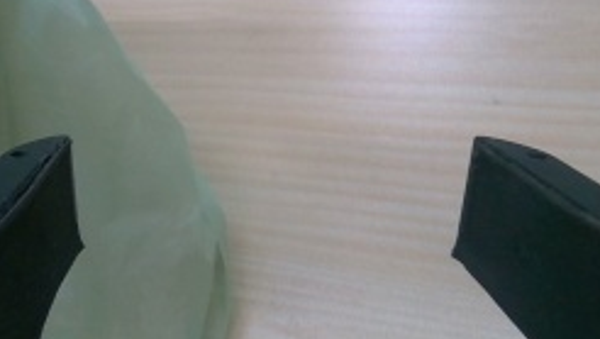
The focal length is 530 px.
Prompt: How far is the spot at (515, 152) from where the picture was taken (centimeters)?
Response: 9.4 cm.

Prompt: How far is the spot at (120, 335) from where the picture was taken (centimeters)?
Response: 19.4 cm.

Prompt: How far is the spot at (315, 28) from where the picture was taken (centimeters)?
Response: 29.5 cm.

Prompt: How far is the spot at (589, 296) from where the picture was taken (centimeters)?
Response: 7.7 cm.

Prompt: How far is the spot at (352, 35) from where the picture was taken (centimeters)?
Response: 28.7 cm.

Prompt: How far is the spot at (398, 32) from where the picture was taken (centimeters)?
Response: 28.2 cm.

